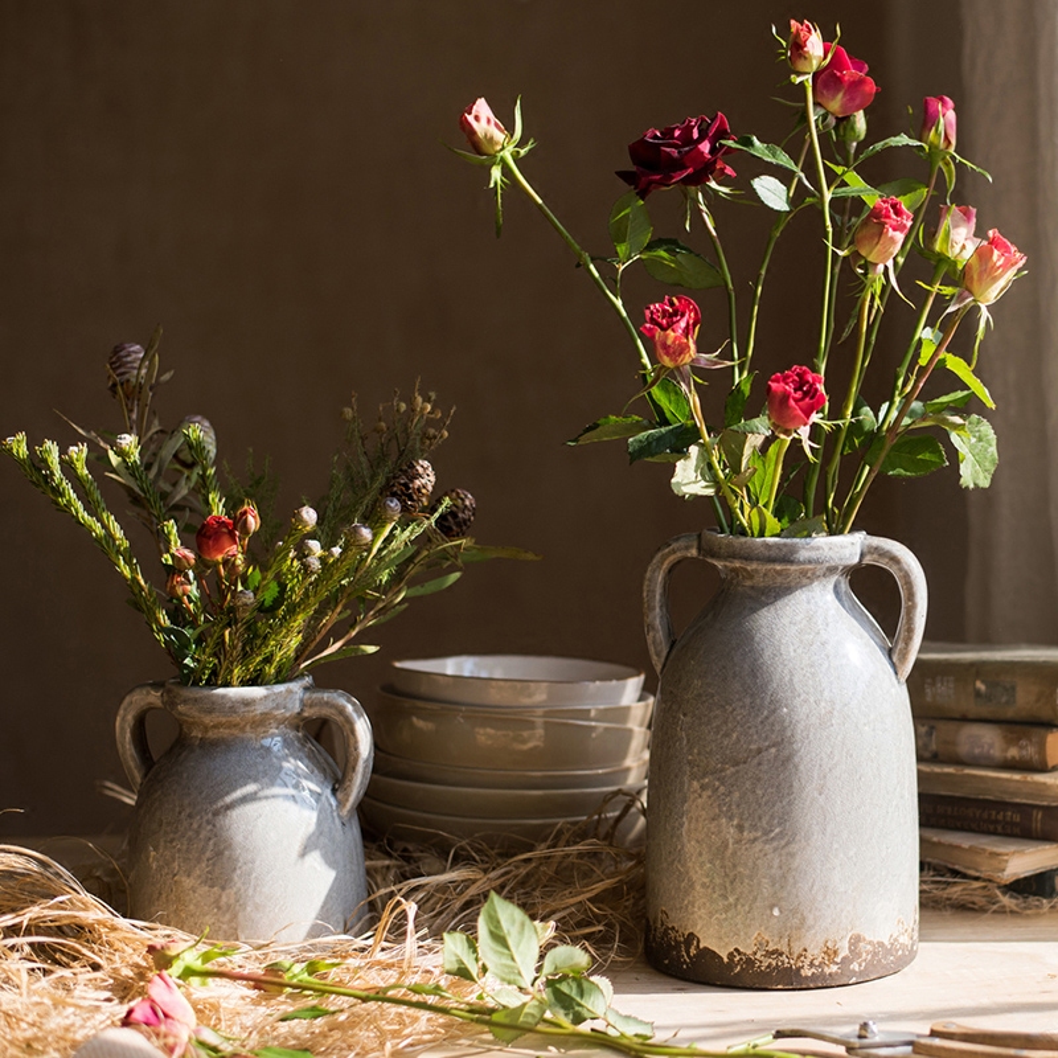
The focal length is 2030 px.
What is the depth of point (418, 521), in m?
1.245
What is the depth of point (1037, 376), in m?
1.594
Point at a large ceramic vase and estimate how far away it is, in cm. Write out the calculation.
Position in the image: (783, 766)
Opposite edges: (779, 984), (787, 540)
Size in the image = sqrt((787 - 779)^2 + (984 - 540)^2) = 444 px
Actual size ≈ 26.0 cm
Depth = focal length * actual size / size in the image = 2030 * 26.0 / 444 = 118.9 cm
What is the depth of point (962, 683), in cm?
140.6
